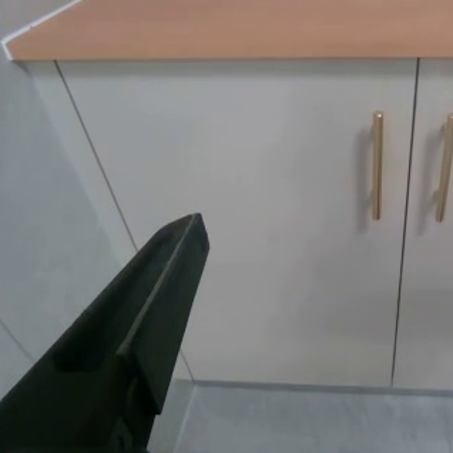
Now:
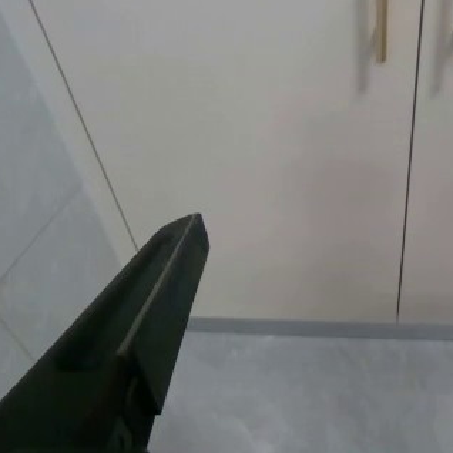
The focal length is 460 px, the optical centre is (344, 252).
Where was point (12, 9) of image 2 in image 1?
[82, 172]
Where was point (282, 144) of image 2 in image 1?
[296, 263]
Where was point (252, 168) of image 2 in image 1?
[271, 278]
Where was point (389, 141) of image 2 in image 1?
[383, 262]
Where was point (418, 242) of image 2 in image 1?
[408, 330]
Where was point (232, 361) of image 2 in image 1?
[249, 413]
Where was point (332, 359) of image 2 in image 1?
[336, 412]
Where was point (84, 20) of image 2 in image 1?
[139, 181]
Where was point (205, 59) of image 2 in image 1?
[235, 207]
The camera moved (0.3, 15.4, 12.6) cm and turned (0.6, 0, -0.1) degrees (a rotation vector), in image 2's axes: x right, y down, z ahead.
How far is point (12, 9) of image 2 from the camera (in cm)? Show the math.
In image 1: (82, 172)
Lens distortion: too large to triangulate
Estimated depth ≈ 46.2 cm
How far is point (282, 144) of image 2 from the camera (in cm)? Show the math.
In image 1: (296, 263)
Lens distortion: small
Without the rotation = (296, 263) rotated by (-0.6, 0, 0.1) degrees = (296, 268)
Shift in y = 268 - 144 = 124 px
Pixels from centre = 268 - 252 = 16 px
Depth = (focal length × move down - pixels from centre × move ahead) / shift = (460 × 15.4 - 16 × 12.6) / 124 = (7084 - 201.6) / 124 = 6882.4 / 124 = 55.5 cm
